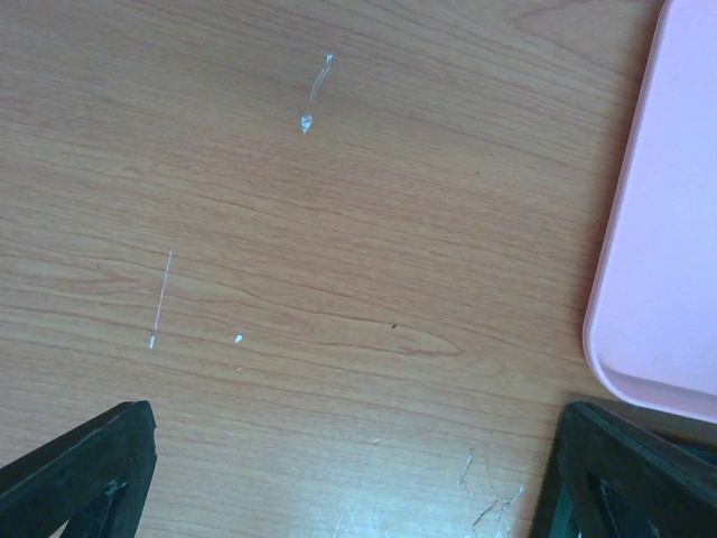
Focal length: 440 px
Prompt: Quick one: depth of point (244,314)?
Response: 20.7 cm

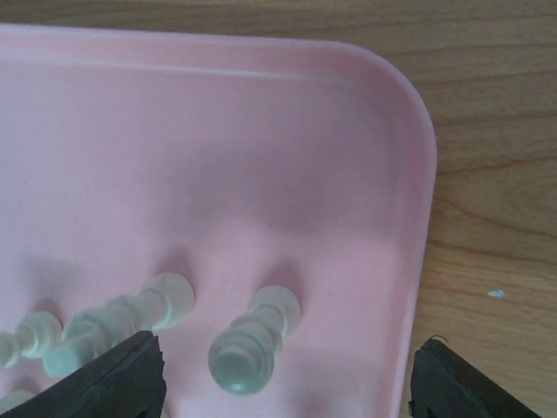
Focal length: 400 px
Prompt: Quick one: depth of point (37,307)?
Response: 15.1 cm

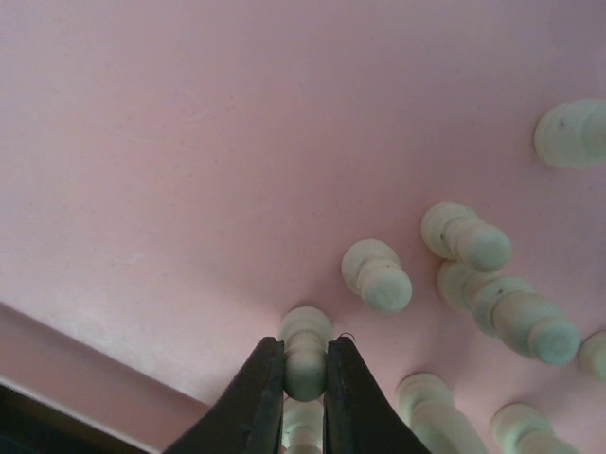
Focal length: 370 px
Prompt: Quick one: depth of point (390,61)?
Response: 9.9 cm

